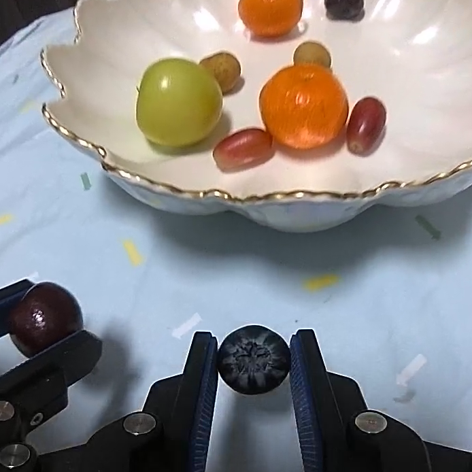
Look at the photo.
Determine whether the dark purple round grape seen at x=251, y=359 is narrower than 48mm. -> yes
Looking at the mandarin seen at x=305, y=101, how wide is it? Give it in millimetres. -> 43mm
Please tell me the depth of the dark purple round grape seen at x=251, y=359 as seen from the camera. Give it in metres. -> 0.115m
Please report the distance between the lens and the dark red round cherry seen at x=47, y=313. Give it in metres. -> 0.129m
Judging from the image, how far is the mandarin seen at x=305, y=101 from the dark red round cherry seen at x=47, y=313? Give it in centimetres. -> 14.5cm
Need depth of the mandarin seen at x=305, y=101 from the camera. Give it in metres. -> 0.192m
